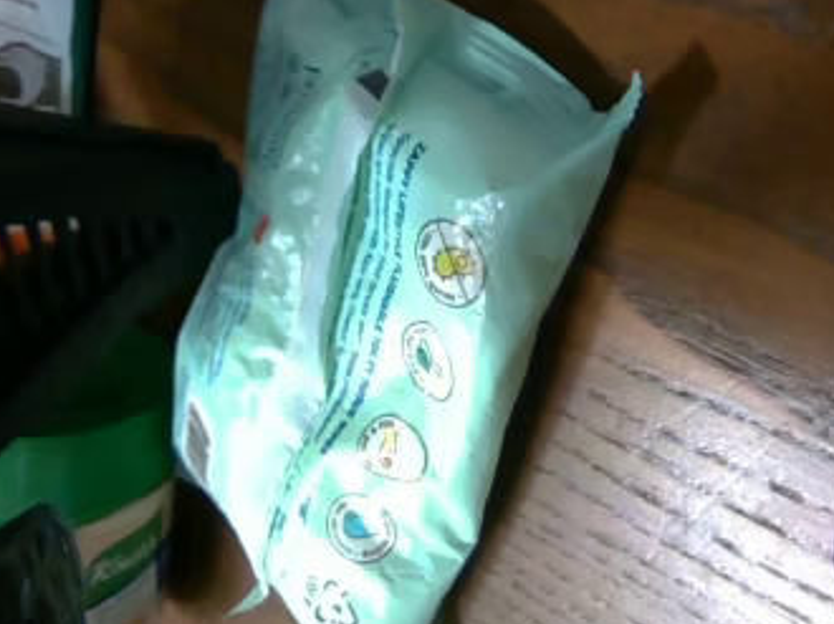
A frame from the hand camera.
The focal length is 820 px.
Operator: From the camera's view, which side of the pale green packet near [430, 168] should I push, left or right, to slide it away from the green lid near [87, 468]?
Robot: Left
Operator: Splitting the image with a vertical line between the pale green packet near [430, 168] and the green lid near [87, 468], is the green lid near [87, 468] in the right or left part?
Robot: Left
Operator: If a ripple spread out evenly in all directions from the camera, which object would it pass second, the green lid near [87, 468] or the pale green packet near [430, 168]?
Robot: The green lid
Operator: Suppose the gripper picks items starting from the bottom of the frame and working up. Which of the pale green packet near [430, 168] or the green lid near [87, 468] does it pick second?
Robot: The pale green packet
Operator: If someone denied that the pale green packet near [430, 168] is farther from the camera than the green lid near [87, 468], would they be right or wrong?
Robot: Right
